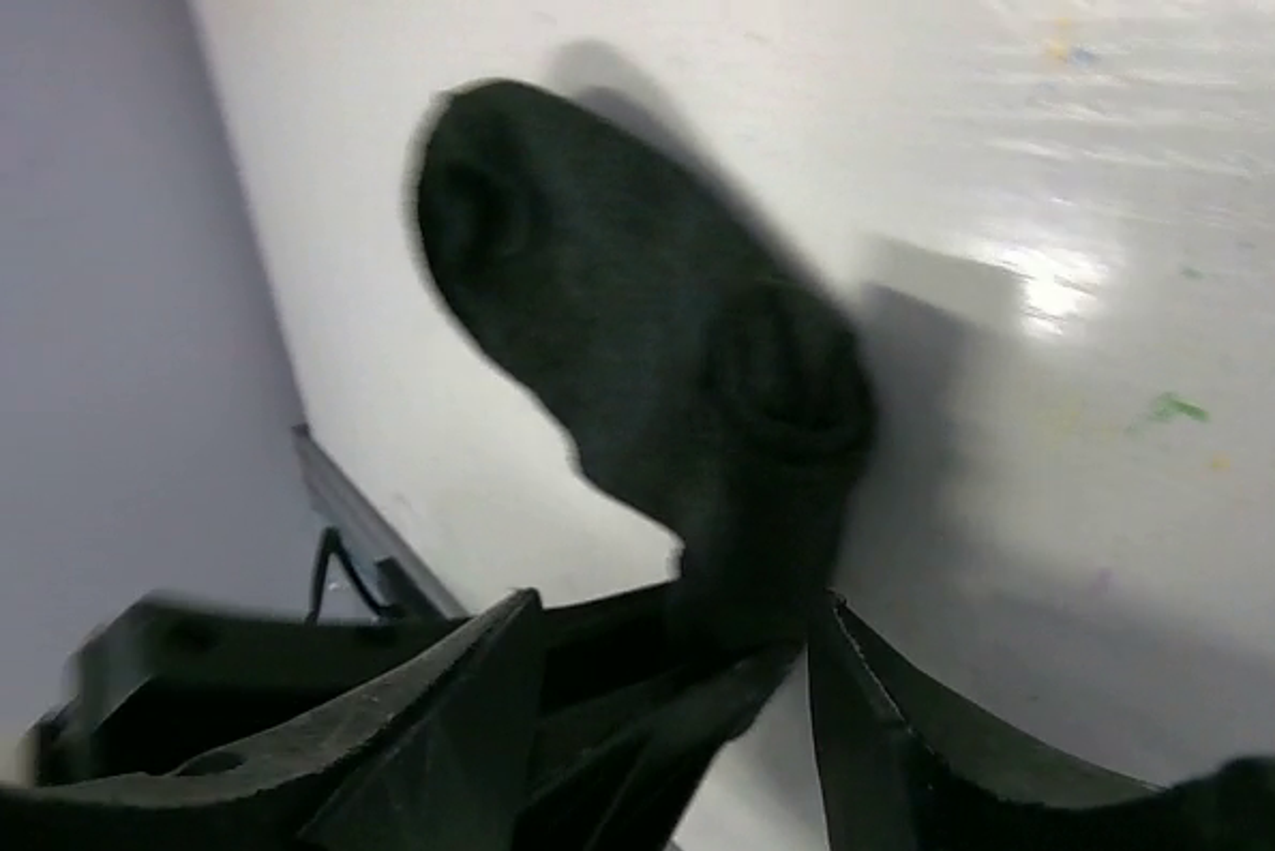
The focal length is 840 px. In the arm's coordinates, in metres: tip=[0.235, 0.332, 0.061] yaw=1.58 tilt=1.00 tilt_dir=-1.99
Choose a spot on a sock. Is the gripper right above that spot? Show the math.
Sock: pixel (708, 386)
Going straight down, the gripper lands at: (820, 552)
Offset right in the picture ~ -0.028 m
Offset up in the picture ~ 0.028 m
Picture right, in the arm's axes = (cos(yaw), sin(yaw)) = (cos(1.58), sin(1.58)) = (-0.009, 1.000)
Picture up, in the arm's axes = (-sin(yaw), cos(yaw)) = (-1.000, -0.009)
Move = offset right * picture right + offset up * picture up = -0.028 * (-0.009, 1.000) + 0.028 * (-1.000, -0.009) = (-0.028, -0.028) m
New position = tip + move = (0.235, 0.332) + (-0.028, -0.028) = (0.207, 0.304) m
Distance to move = sqrt((-0.028)**2 + (-0.028)**2) = 0.040 m
Lined up (within 0.02 m)? 0.040 >= 0.02, so no
